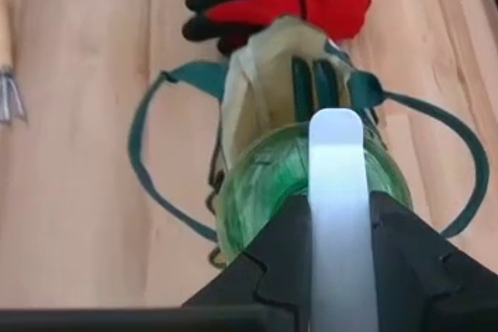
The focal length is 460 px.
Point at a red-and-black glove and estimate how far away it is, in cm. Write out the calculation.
Position in the image: (239, 0)
Opposite edges: (196, 13), (365, 13)
Size in the image = 365 − 196 = 169 px
True size ≈ 16.7 cm
Depth = focal length × true size / size in the image = 460 × 16.7 / 169 = 45.5 cm
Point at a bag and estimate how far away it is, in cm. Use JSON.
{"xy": [289, 76], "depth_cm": 32.2}
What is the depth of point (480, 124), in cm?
46.2
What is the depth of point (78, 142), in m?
0.430
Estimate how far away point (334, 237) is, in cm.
9.5
